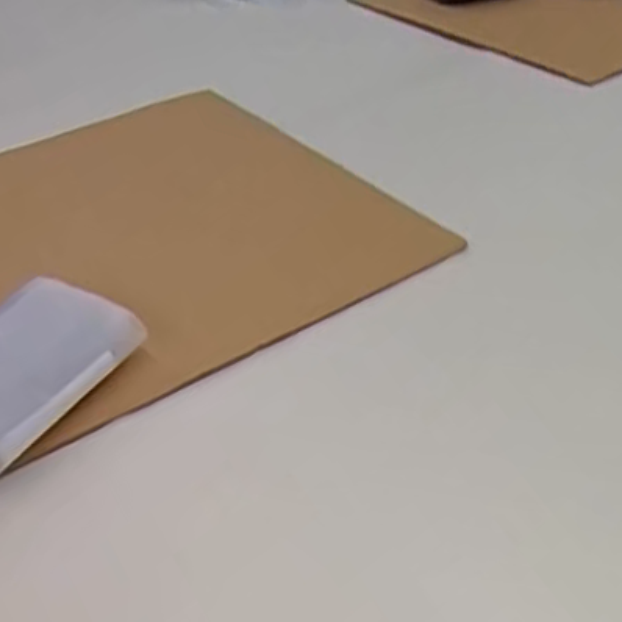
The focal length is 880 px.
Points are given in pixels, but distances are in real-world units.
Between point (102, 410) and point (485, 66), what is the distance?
0.551 metres

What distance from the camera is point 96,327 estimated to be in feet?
1.731

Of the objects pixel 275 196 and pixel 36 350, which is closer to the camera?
pixel 36 350

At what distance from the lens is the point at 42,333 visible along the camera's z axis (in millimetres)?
512

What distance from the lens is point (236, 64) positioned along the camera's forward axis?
110.4 centimetres

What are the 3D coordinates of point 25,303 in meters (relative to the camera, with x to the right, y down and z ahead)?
(-0.173, -0.004, 0.534)

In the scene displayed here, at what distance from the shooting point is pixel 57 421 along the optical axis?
1.623 ft

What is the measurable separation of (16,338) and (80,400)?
0.169 ft

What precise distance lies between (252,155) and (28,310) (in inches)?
12.21

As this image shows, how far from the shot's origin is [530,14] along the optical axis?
973 mm

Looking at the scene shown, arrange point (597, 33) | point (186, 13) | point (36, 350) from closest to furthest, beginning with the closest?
point (36, 350), point (597, 33), point (186, 13)

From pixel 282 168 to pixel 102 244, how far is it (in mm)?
173

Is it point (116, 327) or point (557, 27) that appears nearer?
point (116, 327)

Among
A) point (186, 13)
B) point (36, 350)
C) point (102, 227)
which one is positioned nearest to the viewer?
point (36, 350)

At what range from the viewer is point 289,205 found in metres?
0.798

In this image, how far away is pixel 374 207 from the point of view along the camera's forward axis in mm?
795

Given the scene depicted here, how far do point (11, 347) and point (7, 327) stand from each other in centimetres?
2.3

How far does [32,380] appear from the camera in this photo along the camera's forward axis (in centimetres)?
48.9

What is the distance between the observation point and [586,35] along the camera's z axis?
0.902 m

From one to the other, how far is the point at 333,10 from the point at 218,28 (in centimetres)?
15.0

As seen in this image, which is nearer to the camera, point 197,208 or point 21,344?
point 21,344

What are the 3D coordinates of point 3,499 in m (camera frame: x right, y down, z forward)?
(-0.161, 0.098, 0.469)

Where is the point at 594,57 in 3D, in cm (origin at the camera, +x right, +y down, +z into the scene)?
(28.3, -25.3, 86.4)
